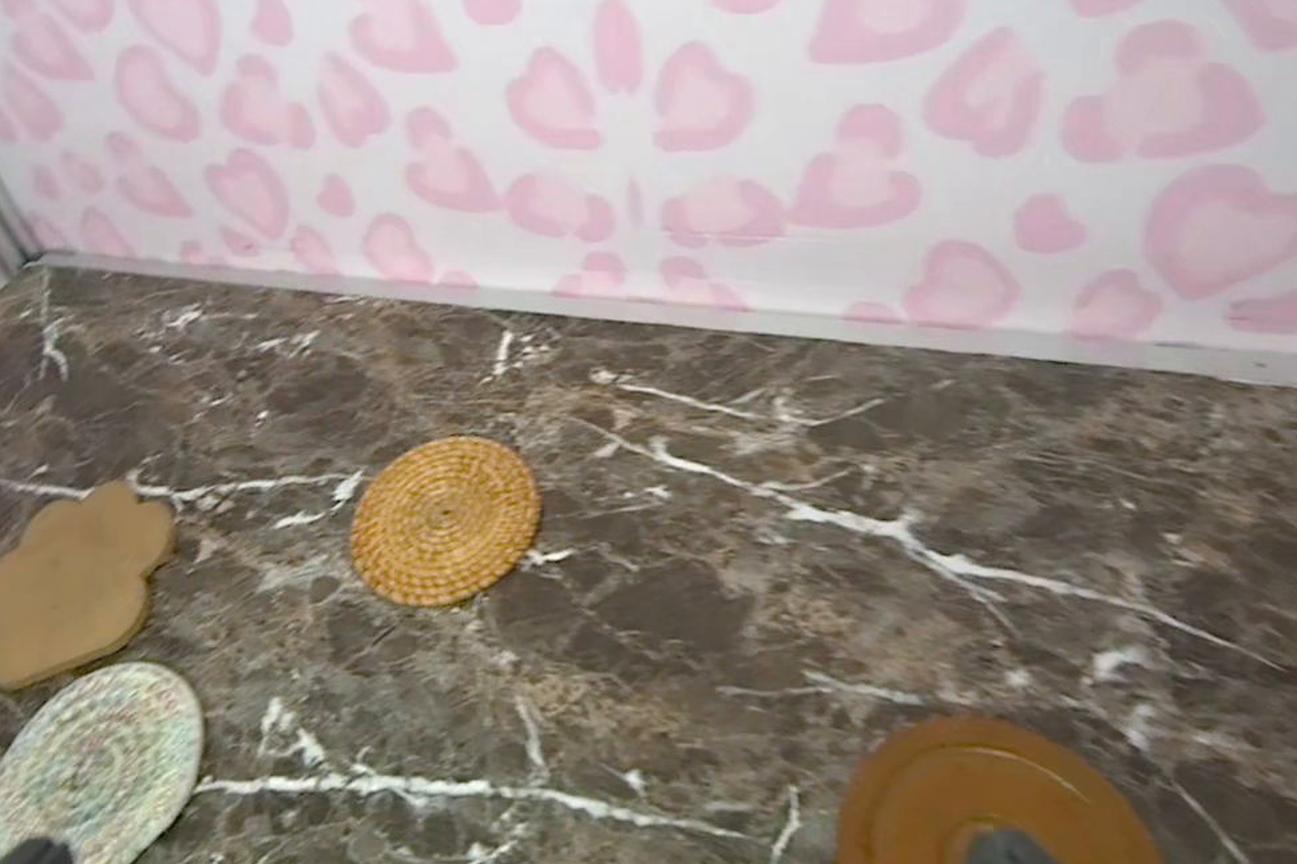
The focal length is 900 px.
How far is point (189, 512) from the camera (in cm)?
54.4
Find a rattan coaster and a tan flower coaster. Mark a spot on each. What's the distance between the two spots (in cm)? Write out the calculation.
Rattan coaster: at (447, 516), depth ≈ 49.4 cm
Tan flower coaster: at (63, 594), depth ≈ 51.2 cm
Offset across the image ≈ 22.3 cm
Depth offset = 51.2 - 49.4 = 1.8 cm
Distance = √(offset across the image² + depth offset²) = √(22.3² + 1.8²) = 22.4 cm
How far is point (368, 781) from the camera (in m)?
0.405
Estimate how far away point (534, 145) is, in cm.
56.7
